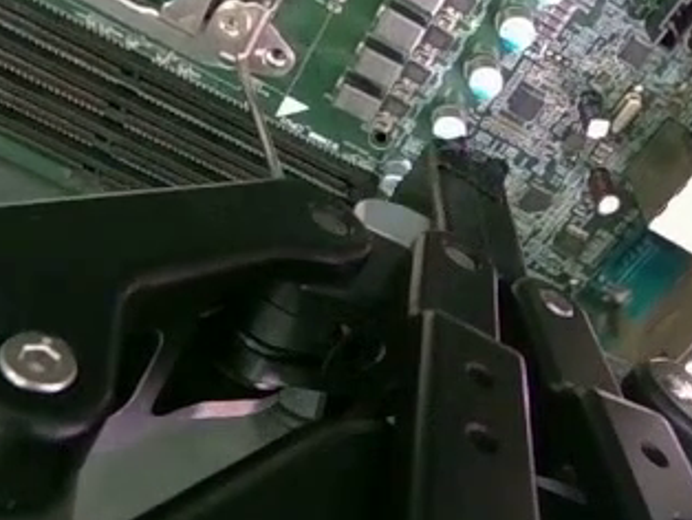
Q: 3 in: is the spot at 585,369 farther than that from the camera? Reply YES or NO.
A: YES
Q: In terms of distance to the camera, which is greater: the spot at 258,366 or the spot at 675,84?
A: spot at 675,84
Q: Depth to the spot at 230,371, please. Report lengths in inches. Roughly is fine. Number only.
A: 4
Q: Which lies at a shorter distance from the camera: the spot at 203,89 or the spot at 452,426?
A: spot at 452,426
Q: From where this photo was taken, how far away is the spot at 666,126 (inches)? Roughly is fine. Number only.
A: 8
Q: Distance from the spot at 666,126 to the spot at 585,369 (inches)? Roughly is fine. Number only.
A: 5
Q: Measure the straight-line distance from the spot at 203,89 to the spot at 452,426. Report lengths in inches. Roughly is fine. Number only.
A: 6
